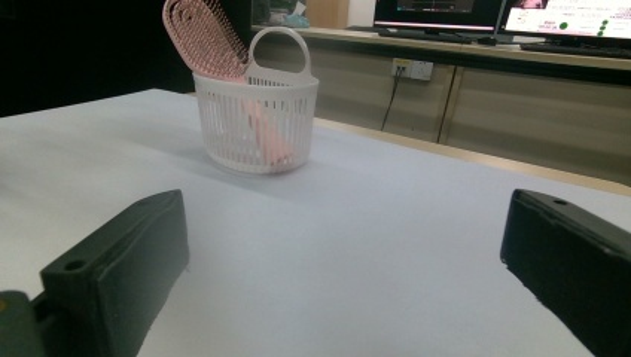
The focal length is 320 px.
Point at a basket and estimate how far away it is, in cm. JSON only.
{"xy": [256, 109], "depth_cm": 30.5}
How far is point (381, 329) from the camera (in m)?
0.184
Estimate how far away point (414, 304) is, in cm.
20.1
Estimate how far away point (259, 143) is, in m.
0.323
